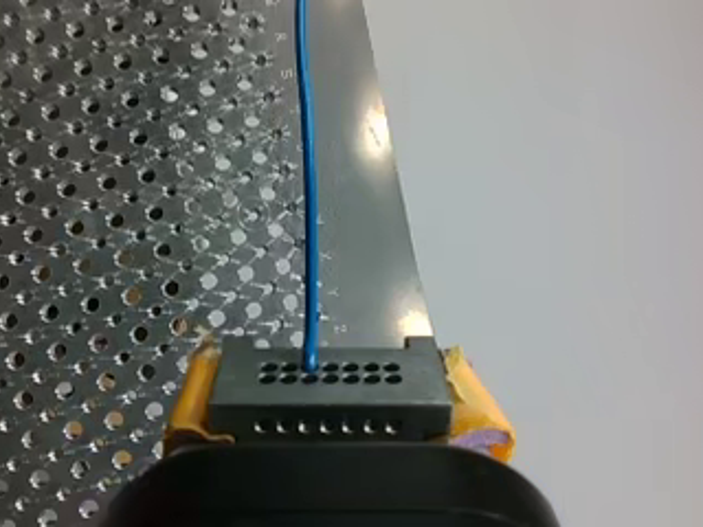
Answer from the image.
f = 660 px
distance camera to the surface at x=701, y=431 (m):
0.411
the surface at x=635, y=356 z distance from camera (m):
0.403
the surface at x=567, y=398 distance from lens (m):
0.393
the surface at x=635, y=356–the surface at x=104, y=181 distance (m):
0.319
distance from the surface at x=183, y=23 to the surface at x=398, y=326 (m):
0.197
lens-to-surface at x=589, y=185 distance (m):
0.398
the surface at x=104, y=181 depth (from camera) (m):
0.336
